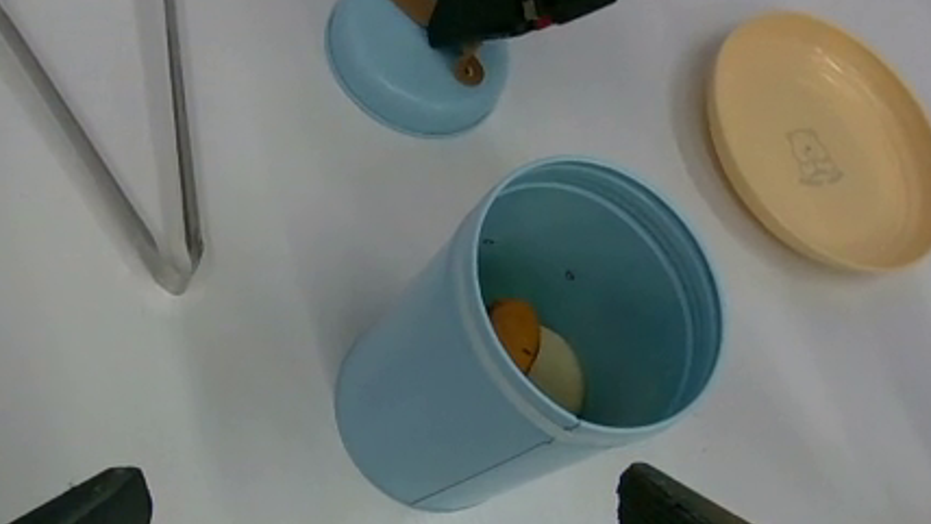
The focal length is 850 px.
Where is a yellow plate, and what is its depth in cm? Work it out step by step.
Location: (825, 142)
Opposite edges: (725, 45), (930, 249)
Span in the image = sqrt((930 - 725)^2 + (249 - 45)^2) = 289 px
Real span: about 19.7 cm
Distance from the camera = focal length * real span / span in the image = 850 * 19.7 / 289 = 57.9 cm
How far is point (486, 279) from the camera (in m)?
0.386
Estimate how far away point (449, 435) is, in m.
0.328
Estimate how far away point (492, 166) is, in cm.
49.4
